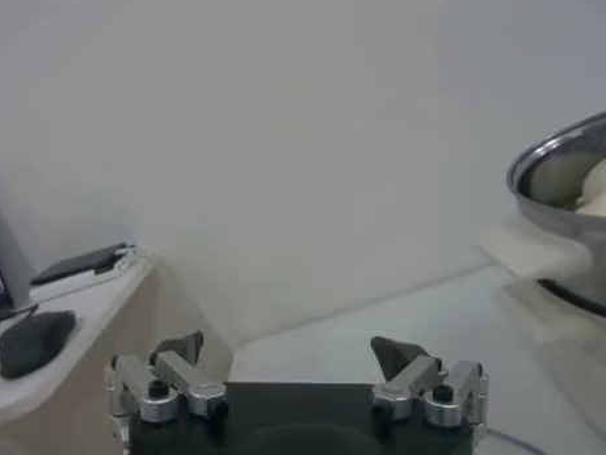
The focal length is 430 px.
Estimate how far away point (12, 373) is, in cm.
41.9
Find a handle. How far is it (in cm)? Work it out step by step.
Position in the image: (539, 255)
Edge pixels: (487, 233), (576, 272)
Size in the image = sqrt((576 - 487)^2 + (272 - 233)^2) = 97 px
Actual size: about 7.2 cm
Distance = focal length * actual size / size in the image = 430 * 7.2 / 97 = 31.9 cm
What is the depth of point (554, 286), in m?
0.328
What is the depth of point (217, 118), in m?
0.628
